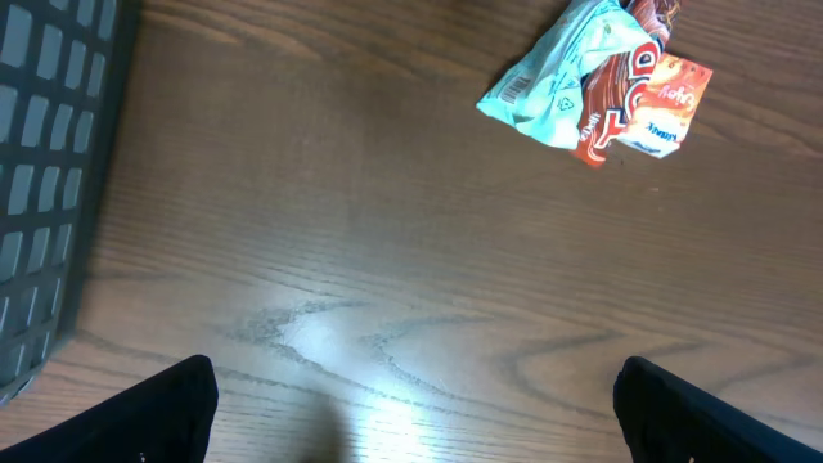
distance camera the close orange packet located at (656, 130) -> ~0.314 m
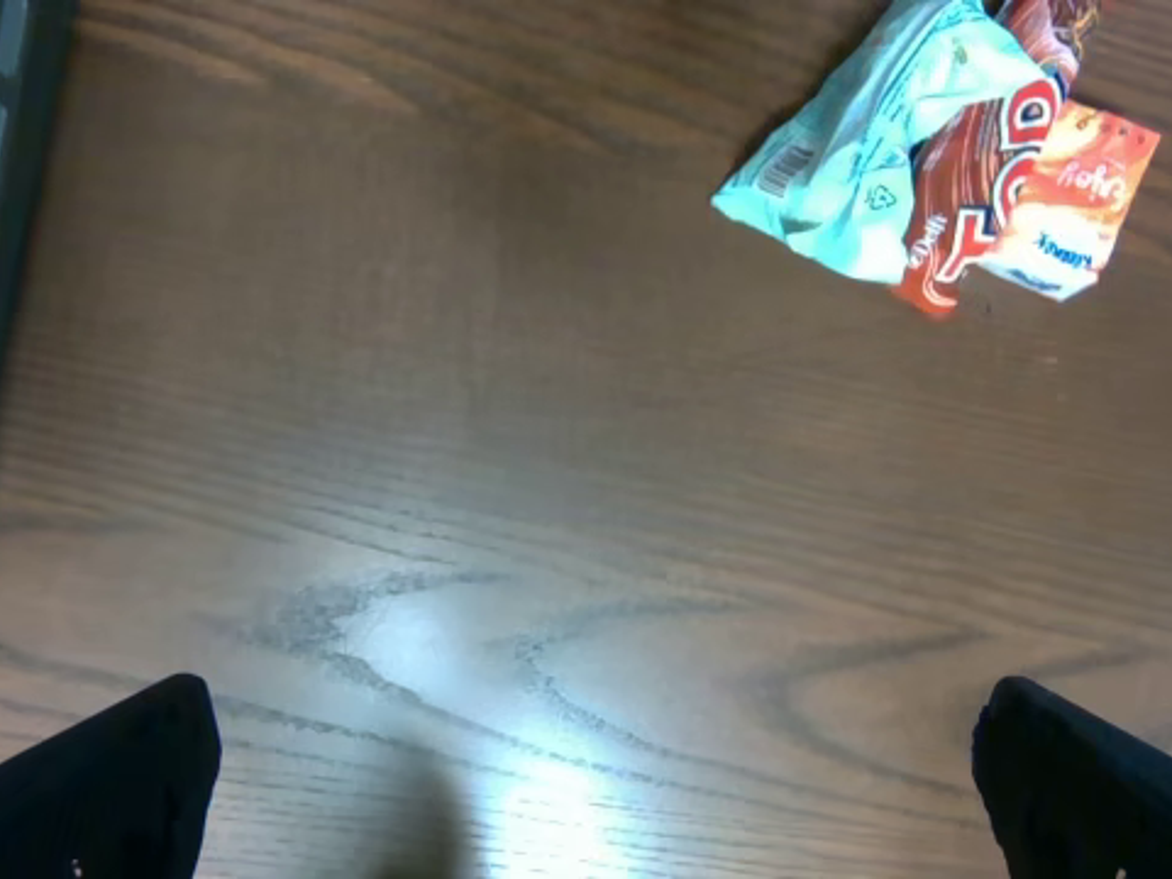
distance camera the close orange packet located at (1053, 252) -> ~0.315 m
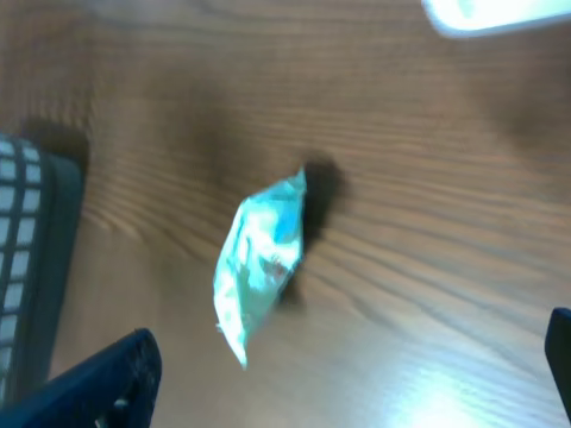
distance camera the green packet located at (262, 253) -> ~0.238 m
